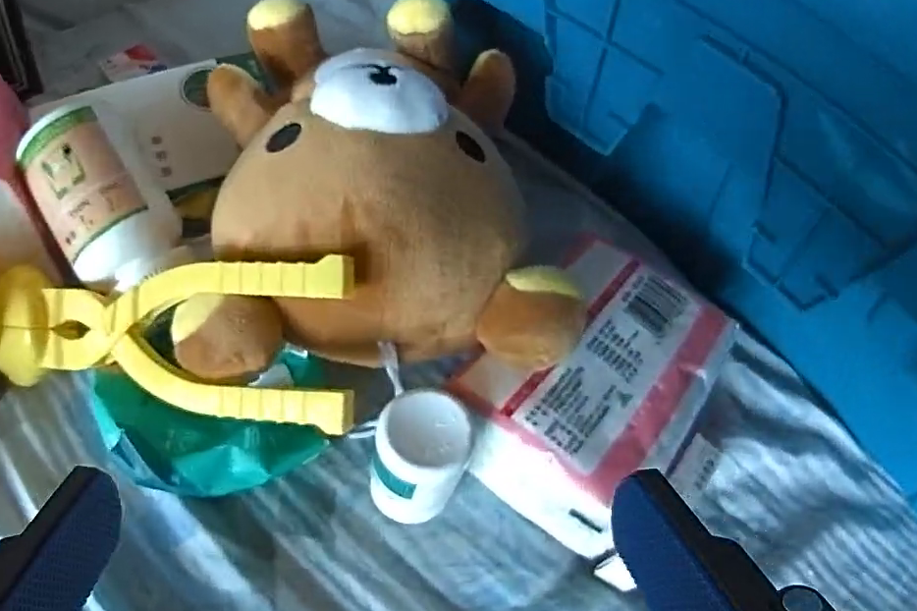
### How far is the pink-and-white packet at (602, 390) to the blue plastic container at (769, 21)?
151 millimetres

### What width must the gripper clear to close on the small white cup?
31 millimetres

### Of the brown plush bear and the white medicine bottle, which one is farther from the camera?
the white medicine bottle

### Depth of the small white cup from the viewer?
192 millimetres

